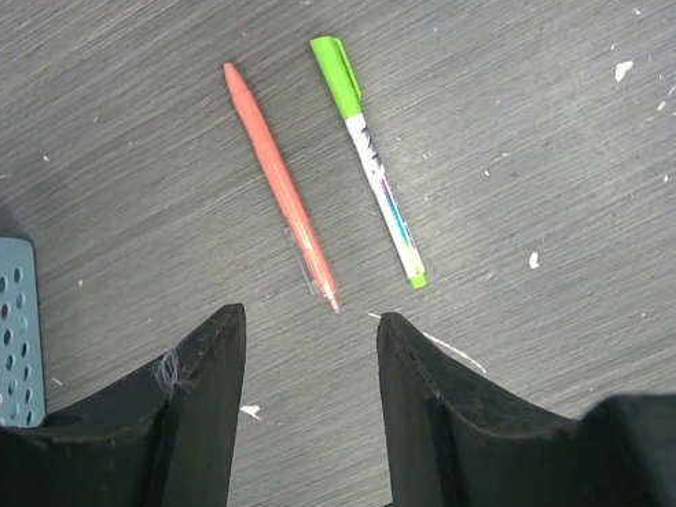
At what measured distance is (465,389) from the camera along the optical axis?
0.088 m

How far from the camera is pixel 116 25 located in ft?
0.882

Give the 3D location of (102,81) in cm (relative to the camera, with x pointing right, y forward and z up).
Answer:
(-12.4, 27.6, 9.0)

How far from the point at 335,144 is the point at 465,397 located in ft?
0.715

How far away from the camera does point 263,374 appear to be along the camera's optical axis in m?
0.324

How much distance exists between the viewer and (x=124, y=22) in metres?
0.268

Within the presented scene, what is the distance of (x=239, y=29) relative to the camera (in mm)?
270

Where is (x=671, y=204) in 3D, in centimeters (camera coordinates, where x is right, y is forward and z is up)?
(17.9, 29.5, 2.7)

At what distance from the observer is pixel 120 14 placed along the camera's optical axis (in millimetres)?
267

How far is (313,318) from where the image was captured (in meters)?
0.313

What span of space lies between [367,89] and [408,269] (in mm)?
98

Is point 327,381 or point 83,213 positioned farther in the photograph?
point 327,381

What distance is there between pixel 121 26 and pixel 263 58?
0.074 metres

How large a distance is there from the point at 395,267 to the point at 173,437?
237mm

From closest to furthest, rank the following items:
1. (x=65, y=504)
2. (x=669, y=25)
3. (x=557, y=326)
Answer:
(x=65, y=504) < (x=669, y=25) < (x=557, y=326)

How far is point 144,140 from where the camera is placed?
28.5 centimetres

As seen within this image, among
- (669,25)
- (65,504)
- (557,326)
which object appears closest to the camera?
(65,504)

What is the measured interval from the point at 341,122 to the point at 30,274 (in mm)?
194

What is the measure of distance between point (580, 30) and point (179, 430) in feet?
0.910

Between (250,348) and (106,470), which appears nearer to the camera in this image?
(106,470)

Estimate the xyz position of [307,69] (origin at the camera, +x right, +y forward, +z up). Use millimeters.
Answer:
(-16, 275, 94)

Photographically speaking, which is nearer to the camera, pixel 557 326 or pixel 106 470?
pixel 106 470

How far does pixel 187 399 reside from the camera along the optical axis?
8.3cm
